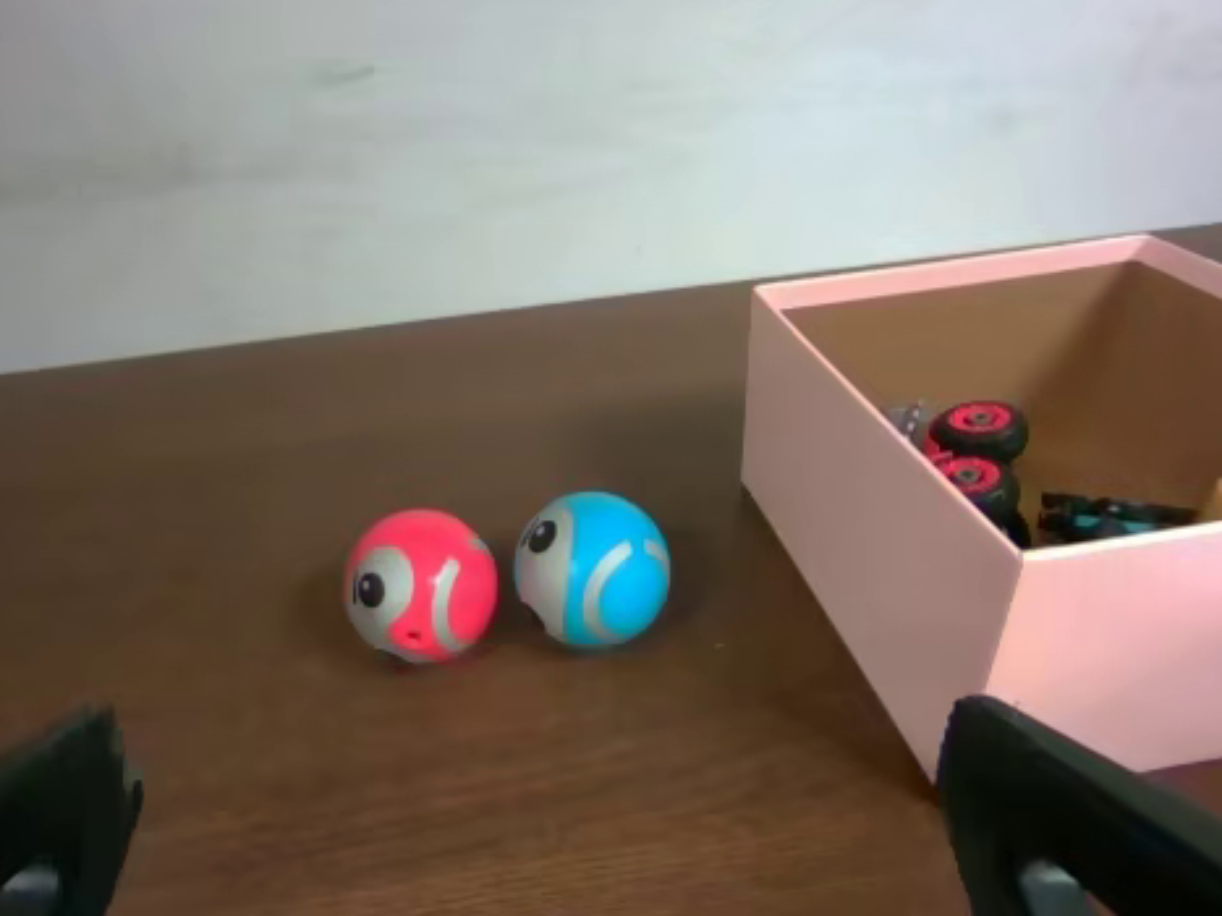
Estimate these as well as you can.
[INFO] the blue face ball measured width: 2.2 inches
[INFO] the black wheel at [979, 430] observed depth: 12.8 inches
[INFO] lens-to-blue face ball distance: 11.8 inches
